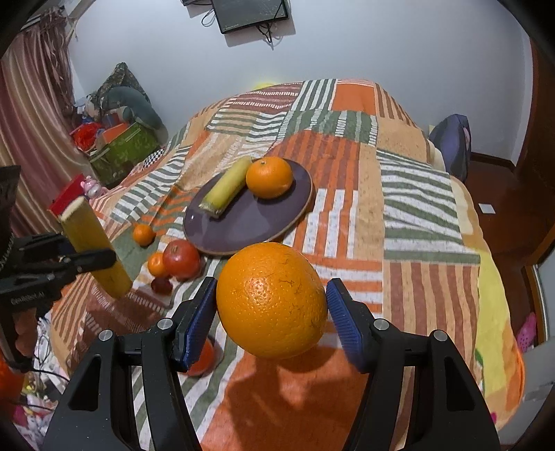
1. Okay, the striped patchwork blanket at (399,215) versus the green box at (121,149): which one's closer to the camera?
The striped patchwork blanket
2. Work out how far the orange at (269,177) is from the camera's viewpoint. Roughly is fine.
Roughly 11 inches
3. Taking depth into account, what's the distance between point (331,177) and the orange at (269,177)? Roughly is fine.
Roughly 4 inches
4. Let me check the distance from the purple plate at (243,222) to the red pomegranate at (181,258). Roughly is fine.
Roughly 4 inches
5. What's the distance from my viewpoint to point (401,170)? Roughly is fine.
Roughly 11 inches
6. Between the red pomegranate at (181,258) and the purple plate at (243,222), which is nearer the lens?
The red pomegranate
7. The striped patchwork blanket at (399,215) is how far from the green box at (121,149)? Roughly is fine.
Roughly 64 inches
